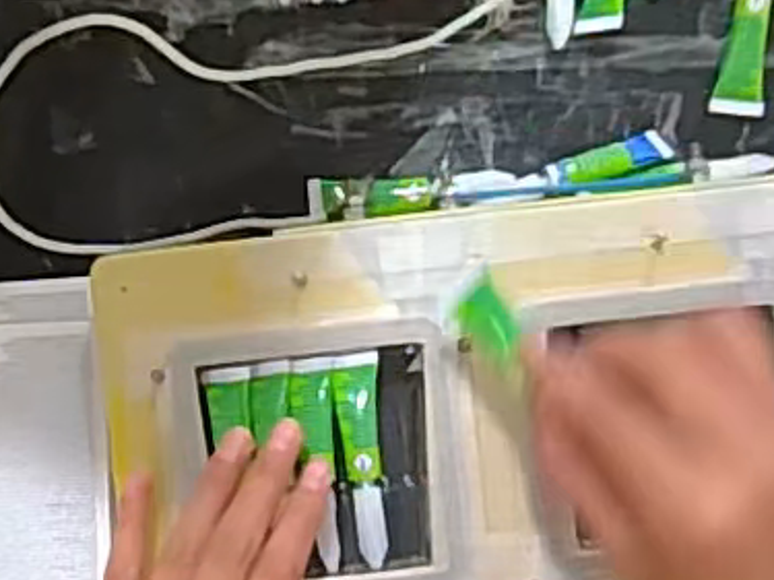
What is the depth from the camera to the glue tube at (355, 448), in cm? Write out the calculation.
Edges: (355, 352), (366, 566)
Real size across the line of sight ≈ 8.3 cm
Apparent size = √((366 − 355)² + (566 − 352)²) = 214 px
Focal length ≈ 1180 px
Depth = focal length × real size ÷ apparent size = 1180 × 8.3 ÷ 214 = 45.8 cm
